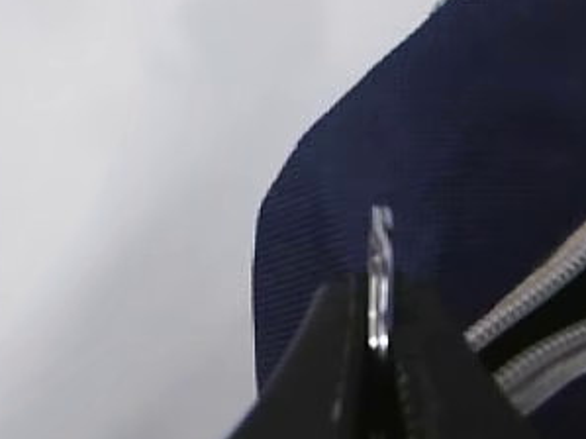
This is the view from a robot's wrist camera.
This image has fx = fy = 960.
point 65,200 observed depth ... 484 millimetres
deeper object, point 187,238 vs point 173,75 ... point 173,75
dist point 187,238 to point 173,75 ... 115 millimetres
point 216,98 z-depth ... 509 millimetres
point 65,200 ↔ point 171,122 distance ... 66 millimetres
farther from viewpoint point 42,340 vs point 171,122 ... point 171,122
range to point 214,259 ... 443 millimetres
